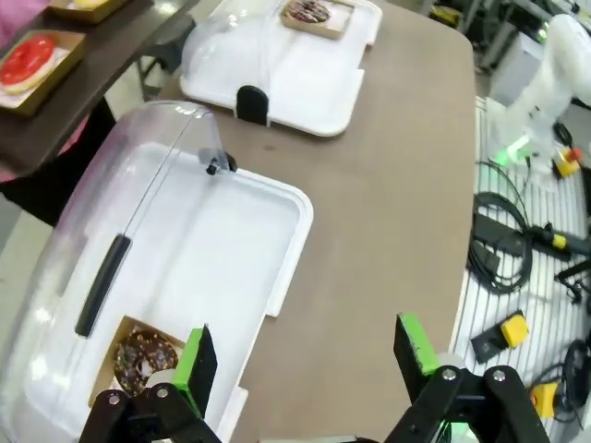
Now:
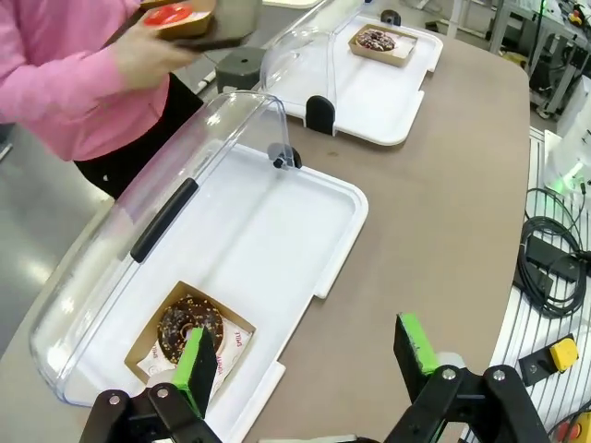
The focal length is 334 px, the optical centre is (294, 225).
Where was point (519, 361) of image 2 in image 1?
[471, 341]
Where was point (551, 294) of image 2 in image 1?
[499, 272]
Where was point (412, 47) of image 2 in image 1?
[348, 16]
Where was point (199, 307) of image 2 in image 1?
[150, 344]
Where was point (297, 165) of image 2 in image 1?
[232, 169]
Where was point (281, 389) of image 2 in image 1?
[247, 411]
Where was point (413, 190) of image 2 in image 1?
[358, 185]
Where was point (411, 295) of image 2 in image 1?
[364, 300]
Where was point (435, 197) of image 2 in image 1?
[381, 191]
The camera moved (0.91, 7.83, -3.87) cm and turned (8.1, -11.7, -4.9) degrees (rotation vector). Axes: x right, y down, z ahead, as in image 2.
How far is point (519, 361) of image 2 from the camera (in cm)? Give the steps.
Match in image 1: (471, 341)
Lens distortion: too large to triangulate
Depth by eye ≈ 49.5 cm
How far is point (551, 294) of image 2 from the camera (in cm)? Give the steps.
Match in image 1: (499, 272)
Lens distortion: too large to triangulate
Depth by eye ≈ 55.0 cm
